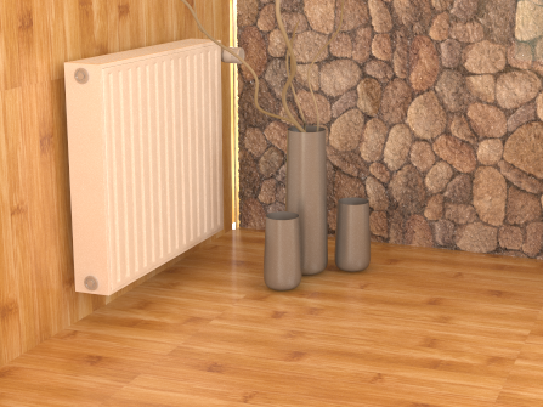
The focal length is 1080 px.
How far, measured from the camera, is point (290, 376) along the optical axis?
2.60 meters

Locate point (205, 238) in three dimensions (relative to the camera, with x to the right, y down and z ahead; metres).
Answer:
(-0.20, 0.11, 3.37)

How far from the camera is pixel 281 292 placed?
3.18 meters

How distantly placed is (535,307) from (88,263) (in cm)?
124

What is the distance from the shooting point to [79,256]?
9.45 ft

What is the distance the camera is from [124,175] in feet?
9.46

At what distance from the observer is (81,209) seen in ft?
9.33

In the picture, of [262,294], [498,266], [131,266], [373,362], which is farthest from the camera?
[498,266]

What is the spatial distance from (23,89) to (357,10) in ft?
4.06

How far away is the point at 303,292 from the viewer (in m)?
3.18

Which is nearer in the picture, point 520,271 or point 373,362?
point 373,362

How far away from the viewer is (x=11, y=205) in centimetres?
267

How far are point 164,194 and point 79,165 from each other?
0.34m

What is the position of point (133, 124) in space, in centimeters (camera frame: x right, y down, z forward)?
(-36, -21, 289)

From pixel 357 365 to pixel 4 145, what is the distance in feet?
3.24

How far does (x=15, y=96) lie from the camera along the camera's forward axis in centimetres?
264

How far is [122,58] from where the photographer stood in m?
2.85

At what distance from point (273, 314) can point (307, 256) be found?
331 mm

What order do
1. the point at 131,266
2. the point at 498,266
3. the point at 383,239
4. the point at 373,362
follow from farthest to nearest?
the point at 383,239 > the point at 498,266 > the point at 131,266 > the point at 373,362

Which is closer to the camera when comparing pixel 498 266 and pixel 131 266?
pixel 131 266

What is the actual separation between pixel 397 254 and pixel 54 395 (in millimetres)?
1378

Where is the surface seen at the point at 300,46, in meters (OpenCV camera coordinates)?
(0.10, -0.52, 3.58)

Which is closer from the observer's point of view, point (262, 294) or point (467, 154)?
point (262, 294)
